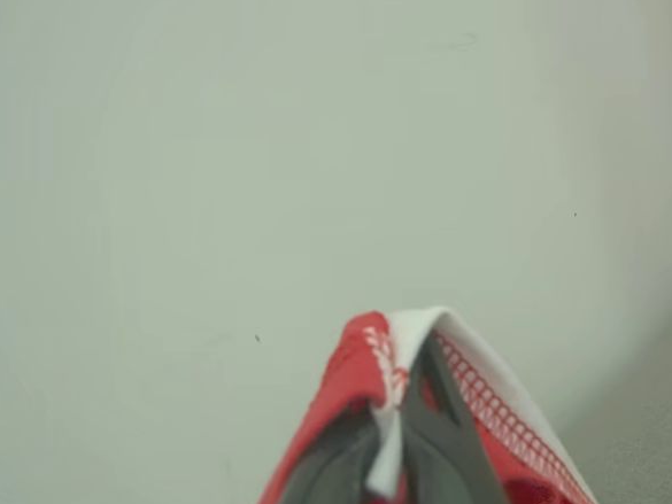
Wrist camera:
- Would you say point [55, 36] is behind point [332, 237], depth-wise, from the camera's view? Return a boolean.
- false
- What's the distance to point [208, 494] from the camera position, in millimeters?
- Roughly 560 mm from the viewpoint.
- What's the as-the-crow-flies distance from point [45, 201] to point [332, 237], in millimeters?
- I'd say 289 mm.
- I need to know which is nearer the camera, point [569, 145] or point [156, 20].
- The closer one is point [156, 20].
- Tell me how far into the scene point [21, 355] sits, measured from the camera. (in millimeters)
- Maybe 495 mm.
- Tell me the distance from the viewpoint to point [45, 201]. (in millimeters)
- About 515 mm.
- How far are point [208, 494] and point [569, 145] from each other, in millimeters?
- About 715 mm.
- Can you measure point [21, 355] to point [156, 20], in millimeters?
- About 335 mm, straight-line.
